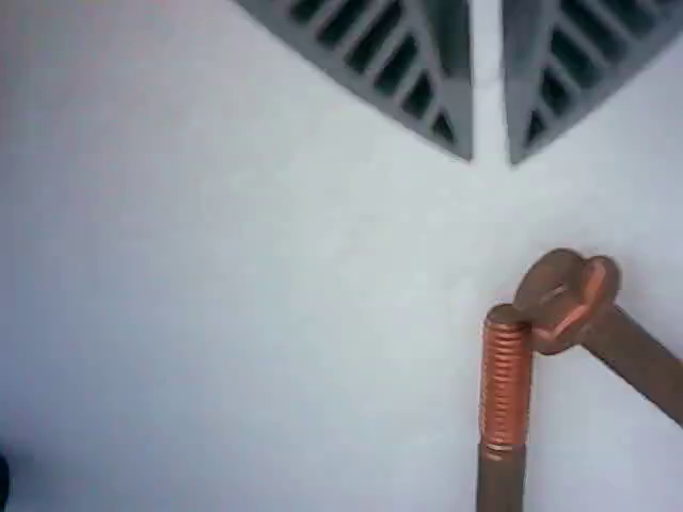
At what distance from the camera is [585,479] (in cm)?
16.8

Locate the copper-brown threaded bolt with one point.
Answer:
[505,374]

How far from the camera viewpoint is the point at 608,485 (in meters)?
0.168
